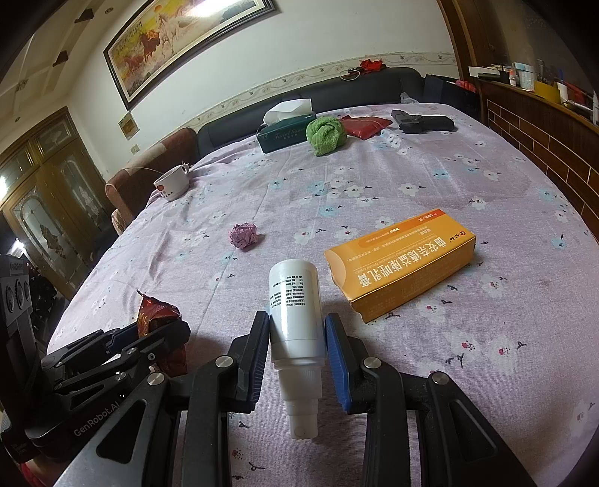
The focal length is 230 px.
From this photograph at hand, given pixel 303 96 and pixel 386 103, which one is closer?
pixel 386 103

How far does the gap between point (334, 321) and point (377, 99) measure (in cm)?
149.9

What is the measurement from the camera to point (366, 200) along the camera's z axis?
0.235 m

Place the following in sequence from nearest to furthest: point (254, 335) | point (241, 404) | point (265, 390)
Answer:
point (241, 404) → point (254, 335) → point (265, 390)

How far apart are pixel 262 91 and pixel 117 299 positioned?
1.806 m

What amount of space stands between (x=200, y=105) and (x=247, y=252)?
6.863 feet

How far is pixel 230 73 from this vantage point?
4.427 ft

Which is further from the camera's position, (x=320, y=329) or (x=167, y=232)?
(x=167, y=232)

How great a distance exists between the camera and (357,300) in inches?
5.06

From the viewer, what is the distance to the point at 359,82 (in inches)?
42.88

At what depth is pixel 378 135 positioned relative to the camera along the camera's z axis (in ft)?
1.214

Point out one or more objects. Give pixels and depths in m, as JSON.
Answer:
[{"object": "white spray bottle", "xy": [296, 304], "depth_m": 0.116}, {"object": "orange box", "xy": [404, 262], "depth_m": 0.132}]

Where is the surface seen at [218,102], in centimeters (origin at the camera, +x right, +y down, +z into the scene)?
(-66.2, -134.4, 156.7)

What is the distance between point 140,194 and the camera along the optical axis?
52.81 inches

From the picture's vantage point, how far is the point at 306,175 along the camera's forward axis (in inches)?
12.70

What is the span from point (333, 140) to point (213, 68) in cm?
183.5

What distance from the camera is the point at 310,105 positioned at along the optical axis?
432 millimetres

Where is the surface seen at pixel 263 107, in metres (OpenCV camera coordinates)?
(-0.226, -1.081, 1.378)
